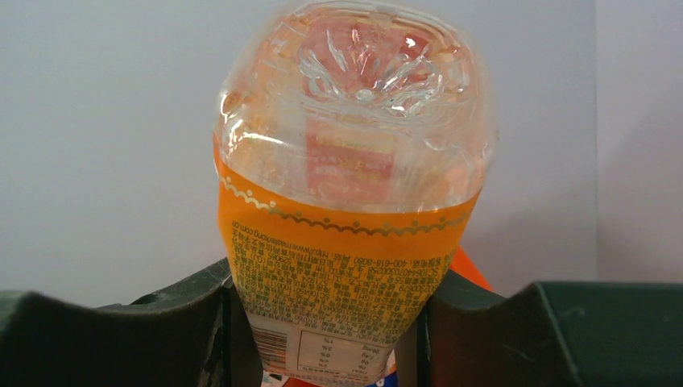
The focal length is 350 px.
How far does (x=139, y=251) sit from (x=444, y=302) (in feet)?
1.583

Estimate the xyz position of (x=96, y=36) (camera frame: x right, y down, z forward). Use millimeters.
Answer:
(-265, -163, 364)

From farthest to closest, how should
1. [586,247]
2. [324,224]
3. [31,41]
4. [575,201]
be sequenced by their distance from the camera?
1. [586,247]
2. [575,201]
3. [31,41]
4. [324,224]

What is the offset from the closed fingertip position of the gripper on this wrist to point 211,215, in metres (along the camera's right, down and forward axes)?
(-0.169, 0.012, 0.297)

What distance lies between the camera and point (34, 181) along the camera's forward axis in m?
0.407

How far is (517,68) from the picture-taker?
40.9 centimetres

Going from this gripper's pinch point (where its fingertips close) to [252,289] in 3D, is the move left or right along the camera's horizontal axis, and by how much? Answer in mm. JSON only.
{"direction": "left", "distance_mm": 17}

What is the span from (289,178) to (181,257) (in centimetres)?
45.6

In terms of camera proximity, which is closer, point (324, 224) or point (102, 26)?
point (324, 224)

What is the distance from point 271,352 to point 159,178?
0.391 metres

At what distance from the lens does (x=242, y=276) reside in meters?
0.082

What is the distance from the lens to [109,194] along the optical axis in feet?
1.389

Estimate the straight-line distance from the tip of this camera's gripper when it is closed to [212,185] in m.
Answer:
0.330

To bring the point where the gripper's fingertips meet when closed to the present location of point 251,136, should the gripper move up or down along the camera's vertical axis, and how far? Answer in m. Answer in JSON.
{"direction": "up", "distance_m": 0.030}

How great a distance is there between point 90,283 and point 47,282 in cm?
5.1

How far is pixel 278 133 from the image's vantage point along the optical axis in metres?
0.069

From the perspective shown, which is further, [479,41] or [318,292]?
[479,41]

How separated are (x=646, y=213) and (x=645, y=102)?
139mm

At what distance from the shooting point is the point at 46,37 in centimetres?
36.0

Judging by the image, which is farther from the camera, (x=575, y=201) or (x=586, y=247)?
(x=586, y=247)

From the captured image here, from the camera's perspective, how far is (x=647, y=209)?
420 millimetres

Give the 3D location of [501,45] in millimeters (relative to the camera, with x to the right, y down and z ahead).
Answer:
(176, -167, 397)

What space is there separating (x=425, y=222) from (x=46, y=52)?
472mm

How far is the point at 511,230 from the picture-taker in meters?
0.502

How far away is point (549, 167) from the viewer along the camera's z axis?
0.468 m

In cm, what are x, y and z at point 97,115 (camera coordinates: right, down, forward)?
(-28.4, -8.6, 39.2)

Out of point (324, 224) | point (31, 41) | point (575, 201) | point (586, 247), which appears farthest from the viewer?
point (586, 247)
